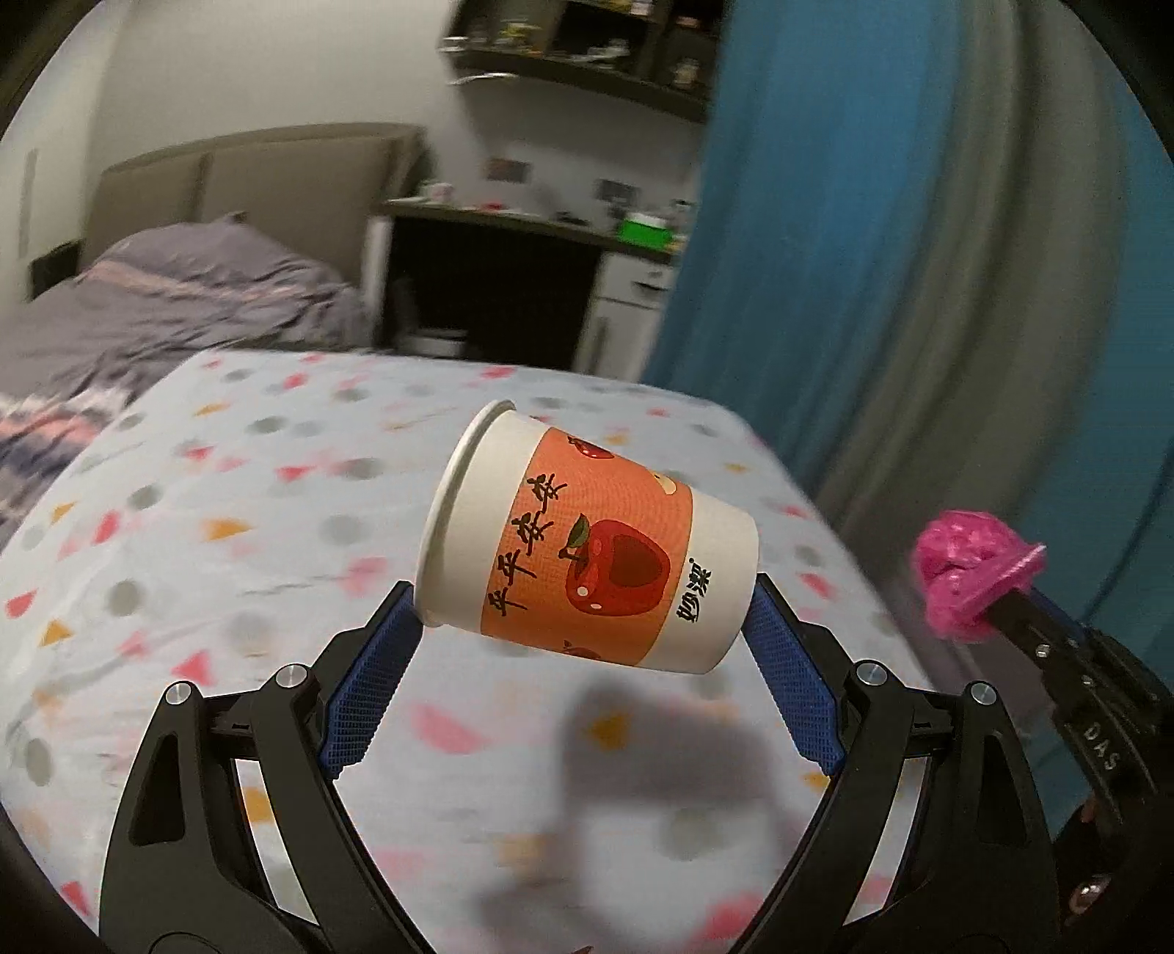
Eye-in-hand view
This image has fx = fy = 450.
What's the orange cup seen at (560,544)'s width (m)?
0.053 metres

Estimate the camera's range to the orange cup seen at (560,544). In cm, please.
9.8 centimetres

